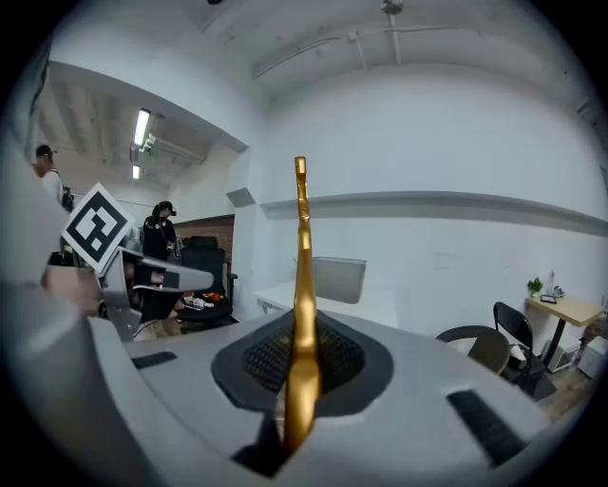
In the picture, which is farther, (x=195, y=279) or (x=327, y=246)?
(x=327, y=246)

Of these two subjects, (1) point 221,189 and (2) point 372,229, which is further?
(1) point 221,189

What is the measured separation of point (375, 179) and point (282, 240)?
1045 mm

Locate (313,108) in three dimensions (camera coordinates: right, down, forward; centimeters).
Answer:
(8.9, -142.9, 123.6)

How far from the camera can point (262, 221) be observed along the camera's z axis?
1548 mm

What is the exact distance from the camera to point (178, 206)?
11.116 ft

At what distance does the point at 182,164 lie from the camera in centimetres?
320.3

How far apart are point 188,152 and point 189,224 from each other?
5.697 feet

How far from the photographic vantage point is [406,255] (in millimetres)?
942

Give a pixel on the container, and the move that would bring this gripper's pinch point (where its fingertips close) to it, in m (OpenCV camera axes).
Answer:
[339,279], offset (0.208, 0.172, 0.692)

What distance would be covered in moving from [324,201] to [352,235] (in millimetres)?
407

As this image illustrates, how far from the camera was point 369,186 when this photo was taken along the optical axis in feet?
3.14

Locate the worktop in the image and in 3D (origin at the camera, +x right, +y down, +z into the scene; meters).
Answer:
(371, 307), at (0.369, 0.371, 0.705)

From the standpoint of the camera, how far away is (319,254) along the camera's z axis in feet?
4.24

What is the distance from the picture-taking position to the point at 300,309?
4.10 inches

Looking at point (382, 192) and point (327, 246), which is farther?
point (327, 246)

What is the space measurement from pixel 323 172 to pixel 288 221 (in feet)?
1.99

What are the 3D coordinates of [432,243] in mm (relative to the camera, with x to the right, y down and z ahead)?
(938, 21, 847)

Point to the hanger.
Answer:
(301, 267)

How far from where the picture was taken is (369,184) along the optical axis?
956 millimetres
